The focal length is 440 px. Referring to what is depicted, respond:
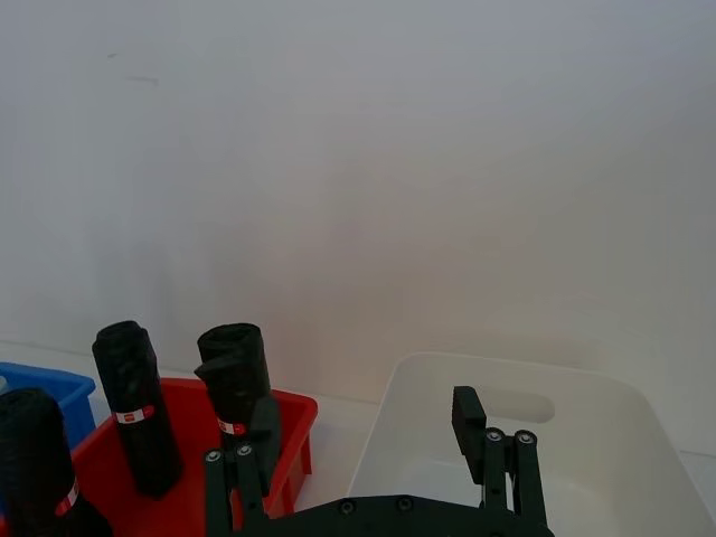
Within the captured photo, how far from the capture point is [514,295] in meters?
0.416

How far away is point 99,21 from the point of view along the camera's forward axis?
1.384 feet

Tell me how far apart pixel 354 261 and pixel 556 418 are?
0.232 meters

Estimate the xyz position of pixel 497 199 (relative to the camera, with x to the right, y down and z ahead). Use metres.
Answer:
(0.124, -0.061, 0.387)

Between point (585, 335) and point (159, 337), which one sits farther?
point (159, 337)

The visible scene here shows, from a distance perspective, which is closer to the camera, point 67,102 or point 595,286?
point 595,286

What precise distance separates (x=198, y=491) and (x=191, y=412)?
7.5cm

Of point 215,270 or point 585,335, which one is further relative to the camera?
point 215,270

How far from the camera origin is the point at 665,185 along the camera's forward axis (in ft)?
1.140

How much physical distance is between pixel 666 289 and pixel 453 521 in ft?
1.195

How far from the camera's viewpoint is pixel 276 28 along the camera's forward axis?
1.253 feet

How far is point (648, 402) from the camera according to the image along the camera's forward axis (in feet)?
1.031

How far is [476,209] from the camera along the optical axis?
39.6 cm

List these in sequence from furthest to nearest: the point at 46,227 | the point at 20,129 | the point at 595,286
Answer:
the point at 46,227
the point at 20,129
the point at 595,286

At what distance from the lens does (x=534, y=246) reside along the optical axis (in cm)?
39.4

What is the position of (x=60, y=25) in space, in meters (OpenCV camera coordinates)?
(-0.293, -0.242, 0.433)

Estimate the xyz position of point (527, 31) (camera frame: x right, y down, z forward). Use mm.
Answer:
(131, -182, 334)

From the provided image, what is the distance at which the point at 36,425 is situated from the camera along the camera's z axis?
0.254 m

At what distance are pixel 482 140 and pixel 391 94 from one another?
0.088 metres

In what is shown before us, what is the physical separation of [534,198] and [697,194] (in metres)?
0.121

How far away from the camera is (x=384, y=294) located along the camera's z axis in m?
0.453

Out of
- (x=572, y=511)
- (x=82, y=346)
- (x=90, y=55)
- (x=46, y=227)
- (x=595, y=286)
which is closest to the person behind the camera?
(x=572, y=511)

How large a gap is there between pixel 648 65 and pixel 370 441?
33.7 centimetres
